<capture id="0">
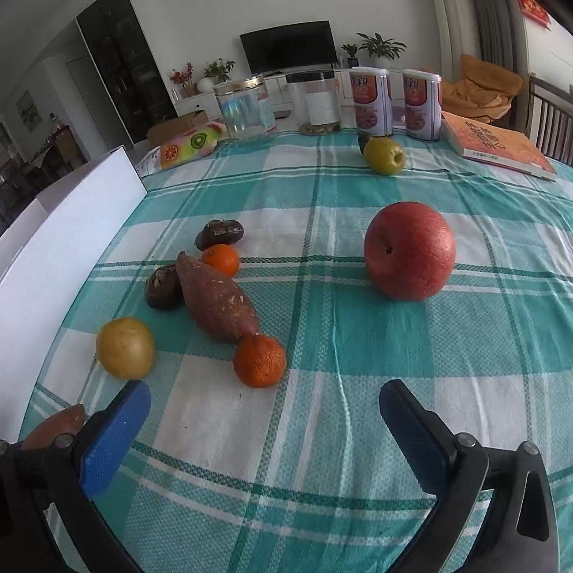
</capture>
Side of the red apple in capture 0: right.
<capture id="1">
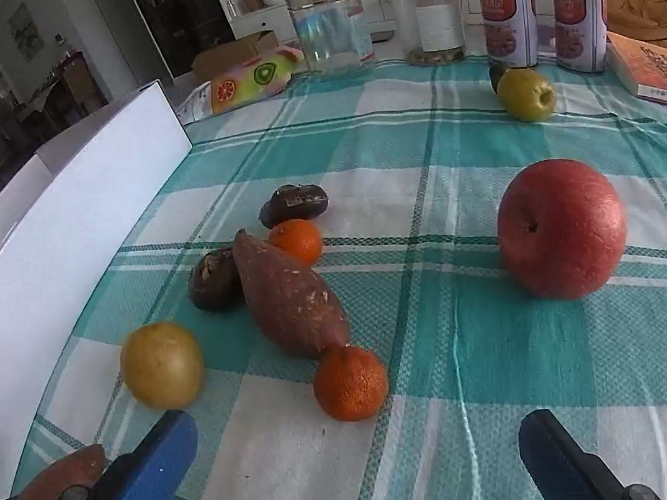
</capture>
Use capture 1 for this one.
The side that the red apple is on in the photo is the right.
